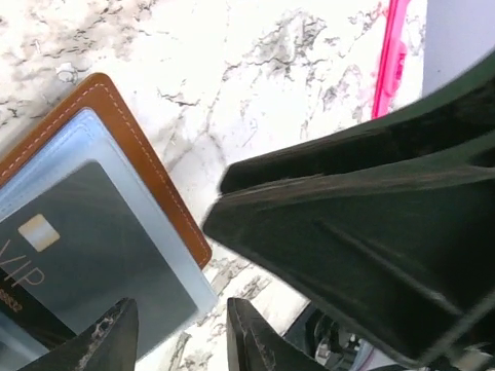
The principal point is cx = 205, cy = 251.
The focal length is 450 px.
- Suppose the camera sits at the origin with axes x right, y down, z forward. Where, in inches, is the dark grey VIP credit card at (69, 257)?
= (-1.8, 0.1, 6.0)
